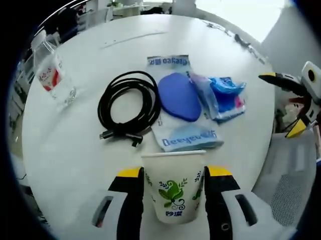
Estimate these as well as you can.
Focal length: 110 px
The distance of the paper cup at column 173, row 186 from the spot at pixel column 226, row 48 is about 62.9 cm.
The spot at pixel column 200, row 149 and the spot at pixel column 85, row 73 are 31.4 cm apart.
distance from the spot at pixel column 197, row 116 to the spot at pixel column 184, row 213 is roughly 14.5 cm
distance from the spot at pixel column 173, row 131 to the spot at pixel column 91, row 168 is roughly 14.4 cm
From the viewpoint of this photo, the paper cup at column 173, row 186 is 8.4 cm away.
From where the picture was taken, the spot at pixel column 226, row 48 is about 40.7 cm away.
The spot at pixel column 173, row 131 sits 15.8 cm from the camera.
